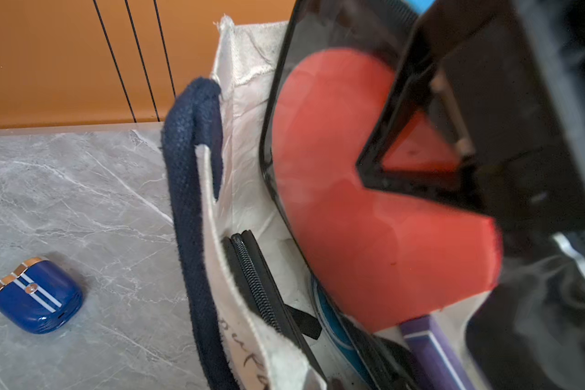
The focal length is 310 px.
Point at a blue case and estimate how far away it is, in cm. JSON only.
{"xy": [36, 296], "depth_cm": 28.8}
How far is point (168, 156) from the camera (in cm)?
12.1
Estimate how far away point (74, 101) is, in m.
0.48
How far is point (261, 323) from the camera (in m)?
0.09
